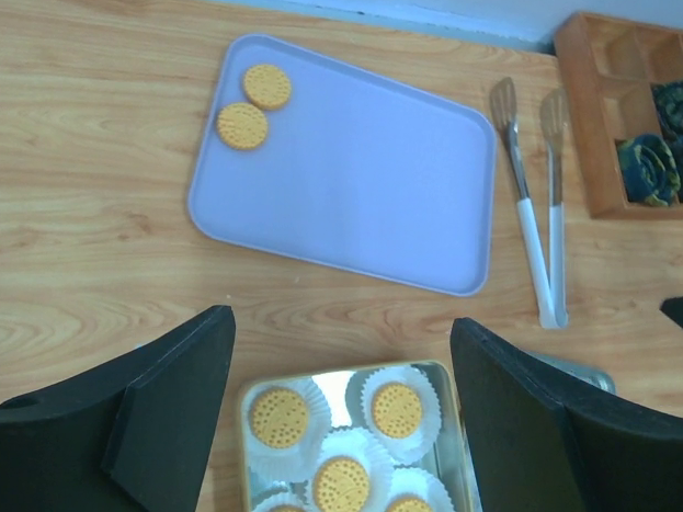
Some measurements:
Which would you need a bigger bag to carry, the tray near [359, 196] or the cookie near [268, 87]? Answer: The tray.
Is it a mistake to try to cover the tray near [359, 196] with a cloth cut exactly to the outline of the cookie? Answer: Yes.
